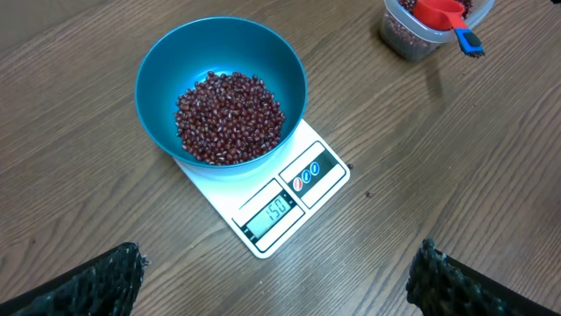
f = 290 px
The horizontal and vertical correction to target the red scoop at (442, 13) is 21cm to the right and 8cm up.
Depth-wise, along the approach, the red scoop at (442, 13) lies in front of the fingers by 35cm.
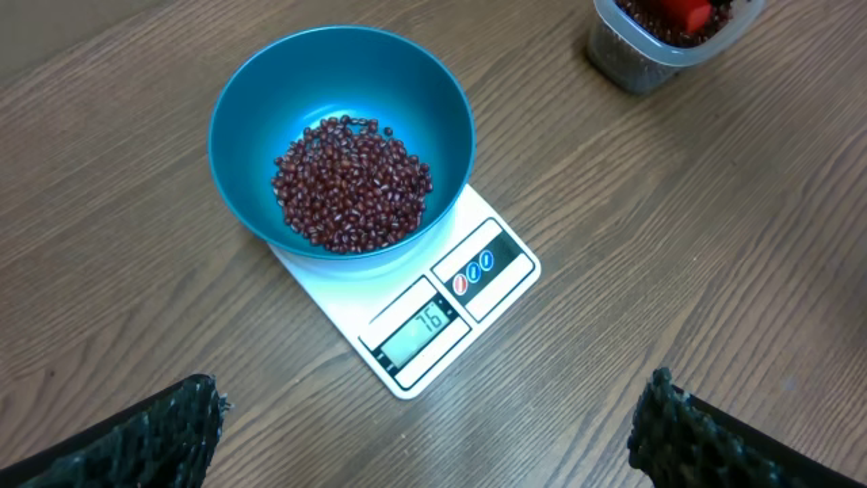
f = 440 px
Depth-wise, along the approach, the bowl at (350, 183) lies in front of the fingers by 24cm.
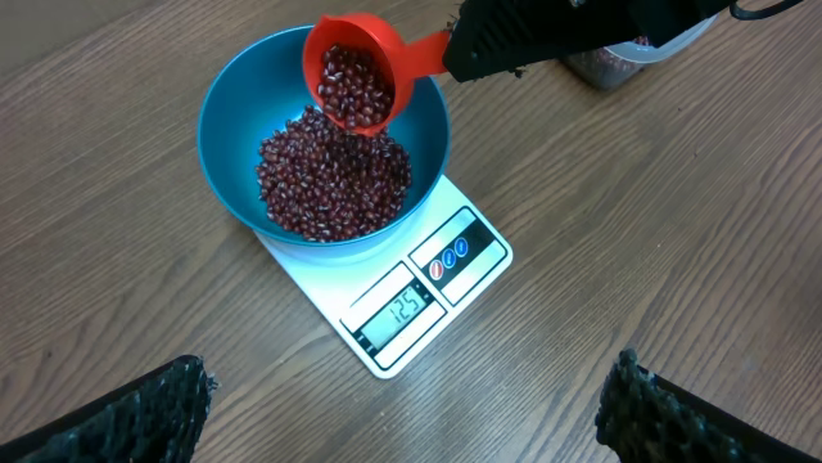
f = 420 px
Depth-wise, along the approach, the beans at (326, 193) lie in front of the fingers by 22cm.
